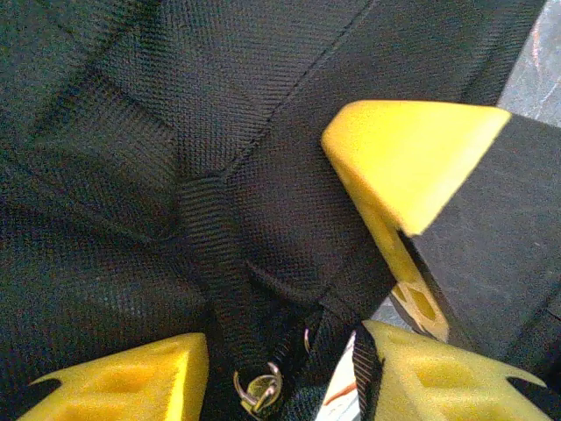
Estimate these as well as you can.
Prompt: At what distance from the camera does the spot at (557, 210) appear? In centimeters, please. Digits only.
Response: 7.3

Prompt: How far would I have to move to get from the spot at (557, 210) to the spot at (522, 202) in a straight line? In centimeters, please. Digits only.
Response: 0.8

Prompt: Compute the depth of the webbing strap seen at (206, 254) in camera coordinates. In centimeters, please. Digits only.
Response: 8.1

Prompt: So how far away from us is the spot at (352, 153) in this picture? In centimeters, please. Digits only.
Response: 8.5

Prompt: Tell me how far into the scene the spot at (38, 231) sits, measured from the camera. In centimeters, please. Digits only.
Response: 7.0

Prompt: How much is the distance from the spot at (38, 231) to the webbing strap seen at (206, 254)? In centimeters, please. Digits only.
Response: 3.5

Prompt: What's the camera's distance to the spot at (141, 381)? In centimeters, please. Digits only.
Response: 7.1

